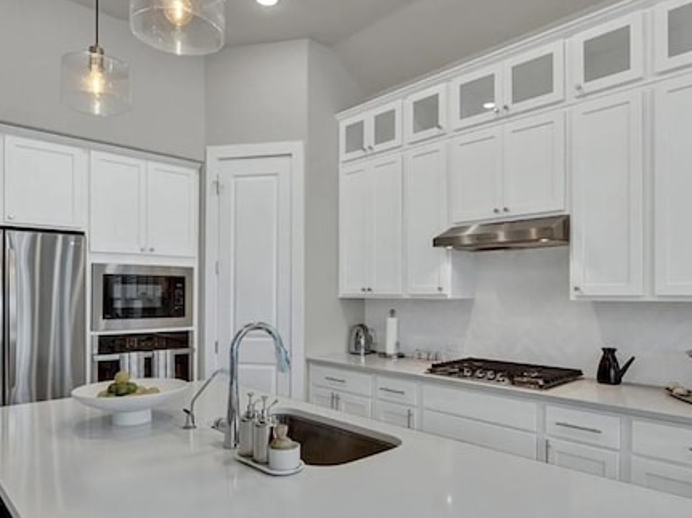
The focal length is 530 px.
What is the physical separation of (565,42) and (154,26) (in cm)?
210

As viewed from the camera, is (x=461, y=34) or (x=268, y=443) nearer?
(x=268, y=443)

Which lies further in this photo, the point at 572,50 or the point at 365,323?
the point at 365,323

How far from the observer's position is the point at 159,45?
1988 mm

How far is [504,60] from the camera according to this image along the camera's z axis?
3140mm

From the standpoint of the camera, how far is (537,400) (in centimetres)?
258

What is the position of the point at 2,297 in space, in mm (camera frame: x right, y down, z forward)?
(-2022, 231, 3114)

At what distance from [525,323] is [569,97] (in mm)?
1351

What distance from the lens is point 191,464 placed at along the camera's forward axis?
4.93ft

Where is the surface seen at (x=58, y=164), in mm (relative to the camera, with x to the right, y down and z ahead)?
(-1894, -619, 3524)

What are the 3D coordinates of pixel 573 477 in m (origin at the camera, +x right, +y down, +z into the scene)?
(0.61, 0.59, 1.39)

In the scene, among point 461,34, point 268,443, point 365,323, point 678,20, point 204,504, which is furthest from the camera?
point 365,323

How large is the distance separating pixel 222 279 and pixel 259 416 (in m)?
2.68

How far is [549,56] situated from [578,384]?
1787mm

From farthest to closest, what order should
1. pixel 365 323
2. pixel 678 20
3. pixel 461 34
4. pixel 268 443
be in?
pixel 365 323 > pixel 461 34 > pixel 678 20 > pixel 268 443

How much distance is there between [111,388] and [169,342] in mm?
2118

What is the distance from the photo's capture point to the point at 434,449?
63.6 inches

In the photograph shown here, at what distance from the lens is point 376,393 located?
3.40 metres

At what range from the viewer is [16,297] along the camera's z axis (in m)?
3.18

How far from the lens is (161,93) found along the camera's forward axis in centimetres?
406

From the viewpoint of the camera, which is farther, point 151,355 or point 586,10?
point 151,355

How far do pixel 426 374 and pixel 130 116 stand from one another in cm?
276

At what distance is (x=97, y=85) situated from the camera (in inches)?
89.7
